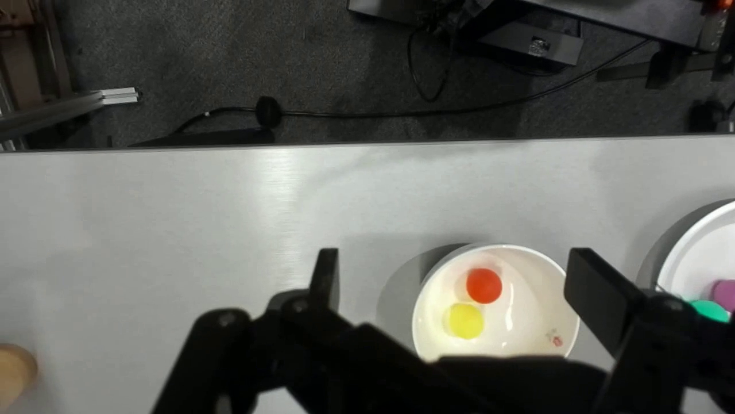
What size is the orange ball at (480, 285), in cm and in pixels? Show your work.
Real size ≈ 4.0 cm
Edge pixels: (466, 285), (502, 285)
Apparent size = 502 − 466 = 36 px
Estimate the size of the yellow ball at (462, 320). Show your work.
Real size ≈ 4.3 cm
Edge pixels: (445, 319), (483, 322)
Apparent size = √((483 − 445)² + (322 − 319)²) = 38 px
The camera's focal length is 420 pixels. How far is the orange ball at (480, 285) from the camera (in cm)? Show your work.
Distance = focal length × real size ÷ apparent size = 420 × 4.0 ÷ 36 = 46.7 cm
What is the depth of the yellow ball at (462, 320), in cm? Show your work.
Distance = focal length × real size ÷ apparent size = 420 × 4.3 ÷ 38 = 47.5 cm
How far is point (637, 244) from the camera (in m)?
0.508
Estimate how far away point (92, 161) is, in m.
0.481
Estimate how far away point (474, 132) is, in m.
1.238
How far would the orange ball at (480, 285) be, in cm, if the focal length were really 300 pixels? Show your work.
Distance = focal length × real size ÷ apparent size = 300 × 4.0 ÷ 36 = 33.3 cm
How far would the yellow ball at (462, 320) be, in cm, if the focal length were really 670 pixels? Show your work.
Distance = focal length × real size ÷ apparent size = 670 × 4.3 ÷ 38 = 75.8 cm
